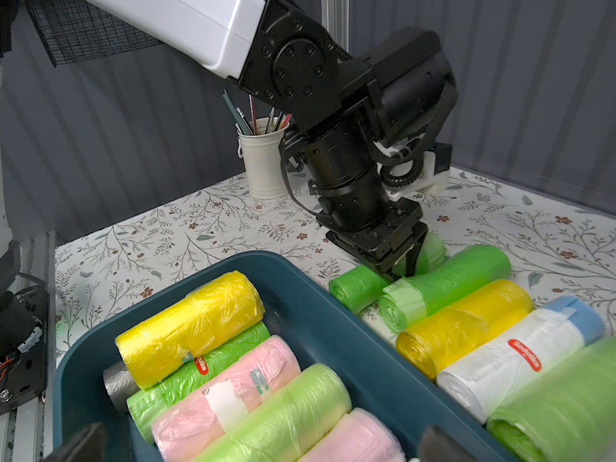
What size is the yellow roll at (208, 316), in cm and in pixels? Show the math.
Physical size ≈ 12.8 cm
Edge pixels: (127, 366), (255, 289)
Apparent size = √((255 − 127)² + (366 − 289)²) = 149 px
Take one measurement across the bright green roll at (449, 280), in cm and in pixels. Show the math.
Physical size ≈ 15.4 cm
Edge pixels: (381, 315), (503, 253)
Apparent size = √((503 − 381)² + (315 − 253)²) = 137 px
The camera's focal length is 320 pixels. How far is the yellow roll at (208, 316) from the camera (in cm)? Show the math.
Depth = focal length × physical size / apparent size = 320 × 12.8 / 149 = 27.5 cm
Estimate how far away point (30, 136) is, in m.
0.600
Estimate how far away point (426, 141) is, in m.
0.256
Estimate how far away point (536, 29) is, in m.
0.449
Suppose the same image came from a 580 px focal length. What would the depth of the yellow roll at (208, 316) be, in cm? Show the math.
Depth = focal length × physical size / apparent size = 580 × 12.8 / 149 = 49.8 cm
